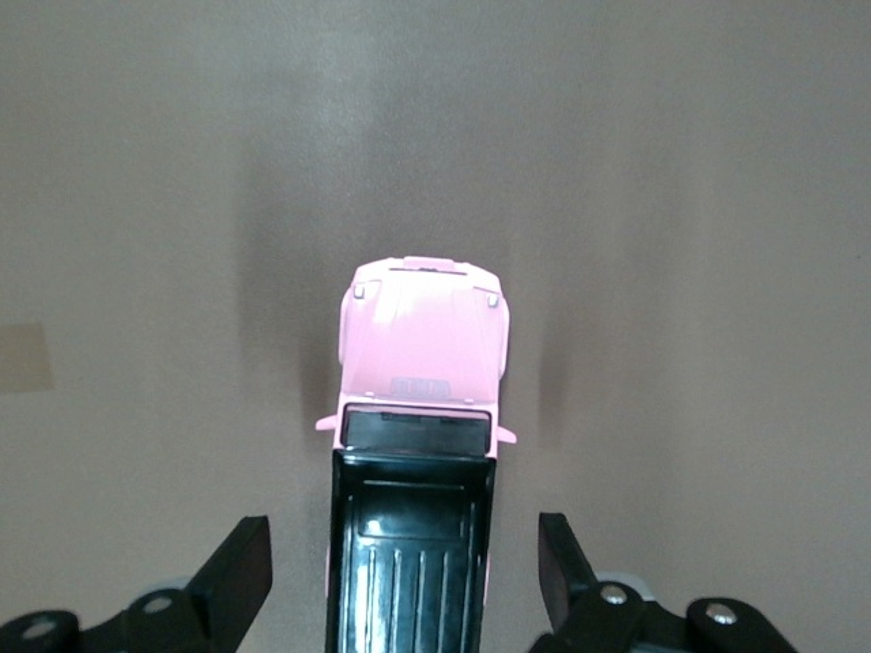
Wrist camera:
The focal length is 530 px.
Q1. How far is the roof located at (407, 572) from the end effector fingertips? Use centimetres.
A1. ~2.2 cm

